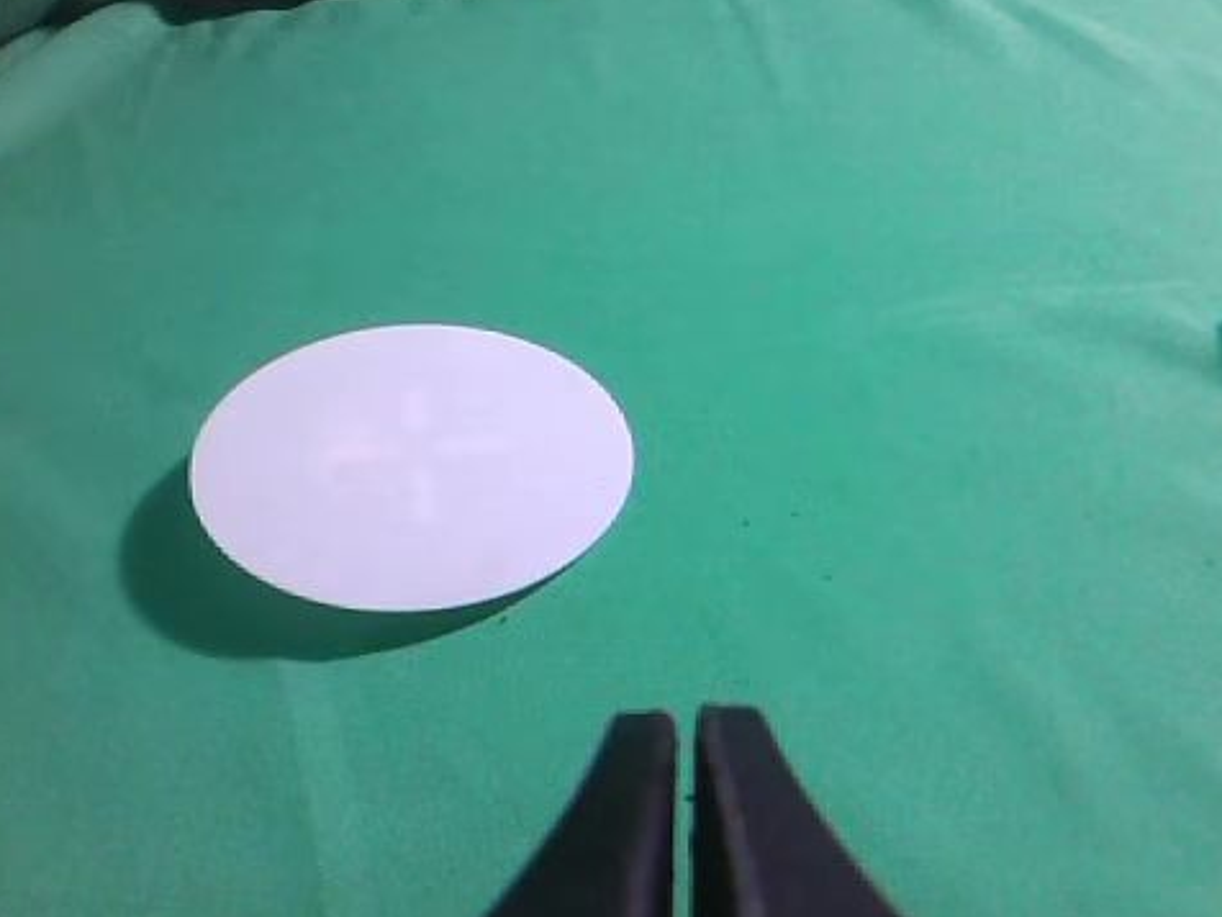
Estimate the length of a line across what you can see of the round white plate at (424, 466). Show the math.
Real size ≈ 11.7 cm
Edge pixels: (191, 468), (632, 468)
Size in pixels = 632 − 191 = 441 px
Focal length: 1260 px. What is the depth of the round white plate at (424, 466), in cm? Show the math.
Depth = focal length × real size ÷ size in pixels = 1260 × 11.7 ÷ 441 = 33.4 cm
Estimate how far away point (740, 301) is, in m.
0.408
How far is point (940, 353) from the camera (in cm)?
37.8
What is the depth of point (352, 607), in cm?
30.3
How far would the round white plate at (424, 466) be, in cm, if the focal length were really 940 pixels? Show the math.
Depth = focal length × real size ÷ size in pixels = 940 × 11.7 ÷ 441 = 24.9 cm
